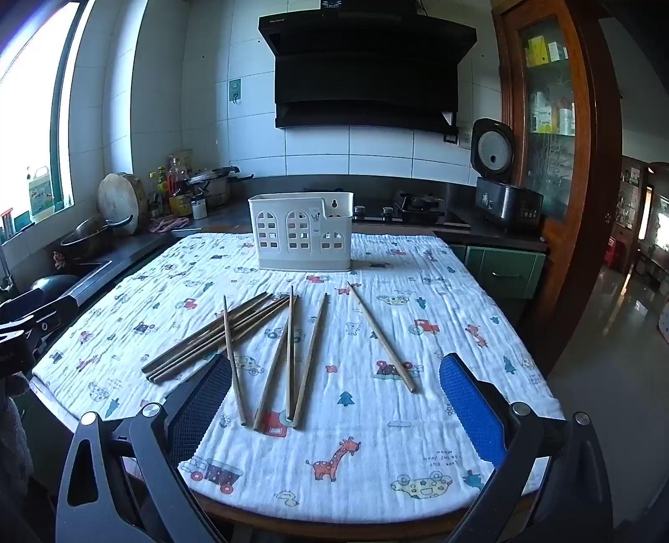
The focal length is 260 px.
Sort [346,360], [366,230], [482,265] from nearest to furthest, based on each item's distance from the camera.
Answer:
[346,360]
[366,230]
[482,265]

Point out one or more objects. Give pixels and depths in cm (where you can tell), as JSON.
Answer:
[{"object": "stove", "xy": [418, 208], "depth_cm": 100.0}, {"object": "wooden cabinet", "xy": [551, 125]}]

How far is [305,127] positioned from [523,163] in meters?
1.131

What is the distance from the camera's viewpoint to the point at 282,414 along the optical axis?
0.731 feet

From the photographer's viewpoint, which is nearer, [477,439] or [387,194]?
[477,439]

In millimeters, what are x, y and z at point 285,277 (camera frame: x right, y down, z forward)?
(-89, -14, 475)

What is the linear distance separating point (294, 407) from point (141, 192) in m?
1.051

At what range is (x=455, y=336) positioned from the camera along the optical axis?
1.038ft

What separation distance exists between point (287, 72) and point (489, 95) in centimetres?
106.4

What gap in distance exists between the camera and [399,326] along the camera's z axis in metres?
0.342

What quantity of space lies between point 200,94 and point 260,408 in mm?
1601

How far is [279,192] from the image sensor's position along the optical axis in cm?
128.0

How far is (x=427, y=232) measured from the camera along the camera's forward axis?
75.2cm

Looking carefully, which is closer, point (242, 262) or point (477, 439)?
point (477, 439)

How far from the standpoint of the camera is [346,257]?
484 millimetres

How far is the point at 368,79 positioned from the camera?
2.974ft

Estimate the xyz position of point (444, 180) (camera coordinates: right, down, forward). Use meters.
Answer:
(0.591, -0.555, 1.200)

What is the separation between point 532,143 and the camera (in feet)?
2.756
